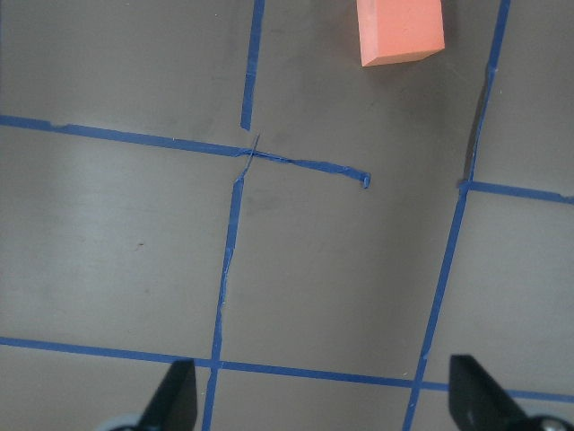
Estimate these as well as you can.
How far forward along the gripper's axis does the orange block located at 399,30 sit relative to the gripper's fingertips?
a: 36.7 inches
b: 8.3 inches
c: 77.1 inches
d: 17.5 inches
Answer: b
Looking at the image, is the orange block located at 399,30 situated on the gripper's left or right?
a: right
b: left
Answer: a
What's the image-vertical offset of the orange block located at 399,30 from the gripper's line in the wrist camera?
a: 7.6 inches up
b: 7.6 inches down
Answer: a
